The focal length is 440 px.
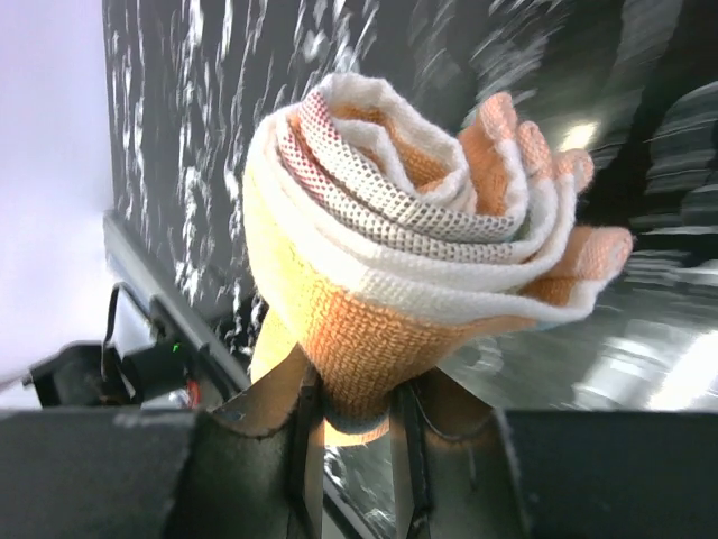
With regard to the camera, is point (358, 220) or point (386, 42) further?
point (386, 42)

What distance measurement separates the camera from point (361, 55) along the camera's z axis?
24.1 centimetres

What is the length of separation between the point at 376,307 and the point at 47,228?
73.3cm

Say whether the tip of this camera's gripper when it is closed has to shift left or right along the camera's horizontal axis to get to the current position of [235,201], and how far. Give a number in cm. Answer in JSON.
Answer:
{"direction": "left", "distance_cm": 10.8}

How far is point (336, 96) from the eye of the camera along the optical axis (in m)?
0.093

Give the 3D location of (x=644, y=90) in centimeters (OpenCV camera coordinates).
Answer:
(9.9, -6.5, 15.3)

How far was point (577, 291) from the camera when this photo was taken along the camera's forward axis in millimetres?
93

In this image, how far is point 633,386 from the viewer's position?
17.6cm

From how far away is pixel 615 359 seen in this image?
0.179 m

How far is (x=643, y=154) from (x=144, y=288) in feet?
2.029

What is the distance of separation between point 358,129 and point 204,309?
42.8cm

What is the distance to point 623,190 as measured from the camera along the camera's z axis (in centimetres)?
16.4

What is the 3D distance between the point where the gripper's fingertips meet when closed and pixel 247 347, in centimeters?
29.8

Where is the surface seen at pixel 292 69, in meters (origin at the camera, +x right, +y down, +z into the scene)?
(-0.047, -0.134, 0.286)

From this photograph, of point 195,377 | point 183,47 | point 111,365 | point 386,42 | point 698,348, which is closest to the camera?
point 698,348

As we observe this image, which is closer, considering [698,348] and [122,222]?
[698,348]

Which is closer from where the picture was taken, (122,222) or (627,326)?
(627,326)

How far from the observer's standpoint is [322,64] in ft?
0.869

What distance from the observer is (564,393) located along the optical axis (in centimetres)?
19.8

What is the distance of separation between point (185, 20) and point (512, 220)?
1.309 ft

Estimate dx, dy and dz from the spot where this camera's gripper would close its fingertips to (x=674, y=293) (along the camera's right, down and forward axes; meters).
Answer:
(0.116, -0.012, 0.010)

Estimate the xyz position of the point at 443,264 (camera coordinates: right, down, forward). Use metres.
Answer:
(0.014, -0.002, 0.079)

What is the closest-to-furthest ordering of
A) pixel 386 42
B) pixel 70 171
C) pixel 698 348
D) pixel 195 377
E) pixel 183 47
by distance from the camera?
pixel 698 348 < pixel 386 42 < pixel 183 47 < pixel 195 377 < pixel 70 171

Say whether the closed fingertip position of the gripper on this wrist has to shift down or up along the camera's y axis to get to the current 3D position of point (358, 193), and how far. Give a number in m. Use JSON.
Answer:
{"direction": "up", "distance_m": 0.035}

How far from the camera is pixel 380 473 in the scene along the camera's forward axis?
312 millimetres

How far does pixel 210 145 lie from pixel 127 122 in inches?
8.44

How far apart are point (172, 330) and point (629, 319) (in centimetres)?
51.3
